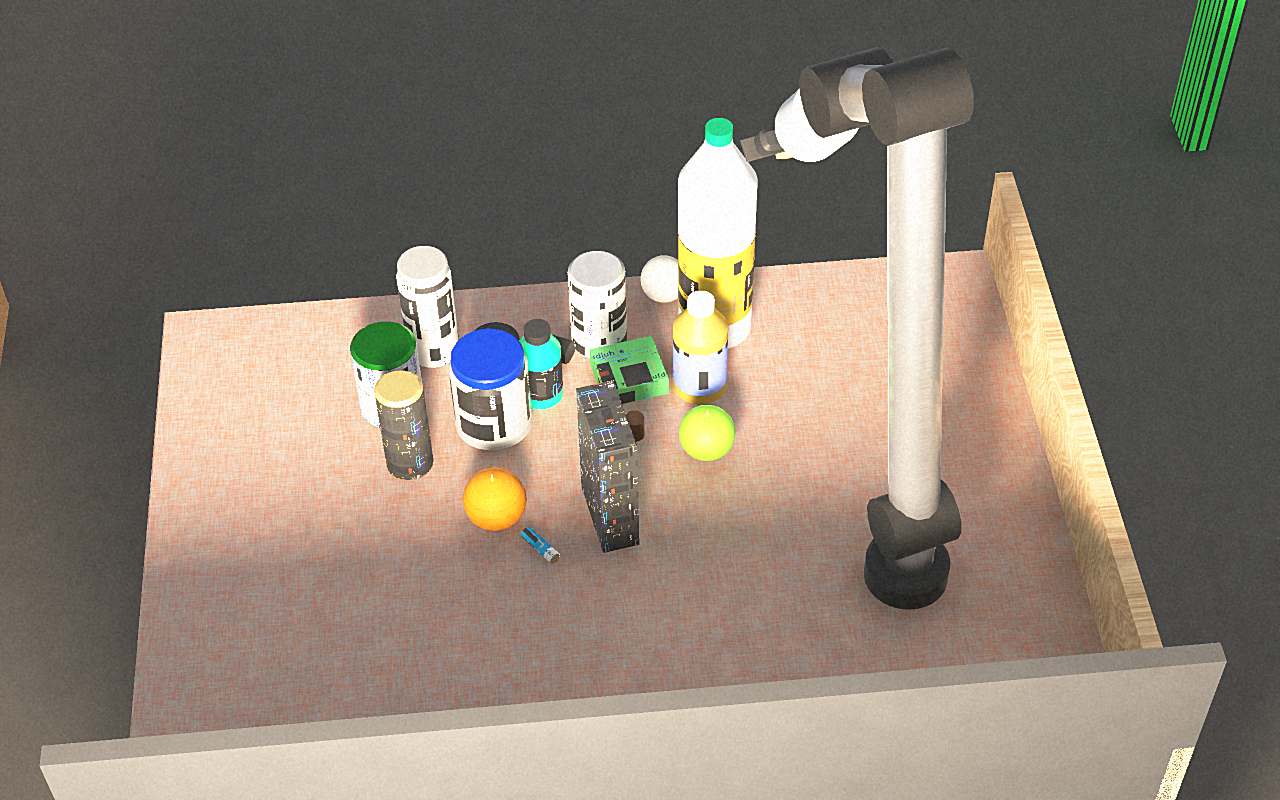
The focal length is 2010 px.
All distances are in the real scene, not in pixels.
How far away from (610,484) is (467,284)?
1530 mm

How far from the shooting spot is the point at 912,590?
6.936 feet

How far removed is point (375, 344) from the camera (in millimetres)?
2250

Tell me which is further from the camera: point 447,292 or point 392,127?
point 392,127

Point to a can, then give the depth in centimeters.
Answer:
(404, 424), 218.5 centimeters

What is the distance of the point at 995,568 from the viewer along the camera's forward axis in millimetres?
2173

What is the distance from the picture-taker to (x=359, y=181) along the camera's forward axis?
376.1 cm

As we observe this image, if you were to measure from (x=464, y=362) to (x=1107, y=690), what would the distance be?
800 millimetres

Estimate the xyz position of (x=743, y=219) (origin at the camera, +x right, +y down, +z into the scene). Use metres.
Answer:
(0.115, -0.201, 2.238)

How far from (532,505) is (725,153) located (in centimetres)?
44.3

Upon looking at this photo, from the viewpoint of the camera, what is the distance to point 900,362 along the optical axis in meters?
1.93

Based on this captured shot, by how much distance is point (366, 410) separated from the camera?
2298 mm

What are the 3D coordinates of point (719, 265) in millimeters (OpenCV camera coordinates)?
(90, -152, 2279)

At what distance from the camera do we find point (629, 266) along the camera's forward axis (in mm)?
3606

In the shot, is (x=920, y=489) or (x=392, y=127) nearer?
(x=920, y=489)

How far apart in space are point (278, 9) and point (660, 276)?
6.476ft

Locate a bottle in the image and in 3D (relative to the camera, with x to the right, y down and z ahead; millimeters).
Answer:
[543, 364], at (-109, -40, 2272)

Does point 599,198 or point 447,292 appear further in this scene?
point 599,198

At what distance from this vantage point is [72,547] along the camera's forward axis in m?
3.21
